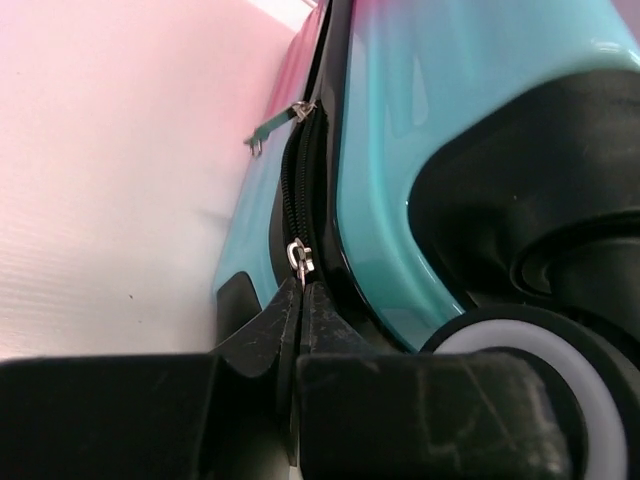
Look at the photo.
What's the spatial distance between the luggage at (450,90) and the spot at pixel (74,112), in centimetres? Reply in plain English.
Straight-line distance, the luggage at (450,90) to the spot at pixel (74,112): 23.1 centimetres.
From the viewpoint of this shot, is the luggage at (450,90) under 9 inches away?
Yes
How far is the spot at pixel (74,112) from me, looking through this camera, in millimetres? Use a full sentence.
The spot at pixel (74,112) appears at a camera distance of 244 millimetres.
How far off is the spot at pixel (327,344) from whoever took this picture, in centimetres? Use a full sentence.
The spot at pixel (327,344) is at a depth of 8.5 centimetres.
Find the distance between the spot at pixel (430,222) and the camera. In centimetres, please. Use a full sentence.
The estimated depth of the spot at pixel (430,222) from the camera is 13.3 centimetres.
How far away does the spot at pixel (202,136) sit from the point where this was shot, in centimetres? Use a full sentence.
The estimated depth of the spot at pixel (202,136) from the camera is 30.3 centimetres.
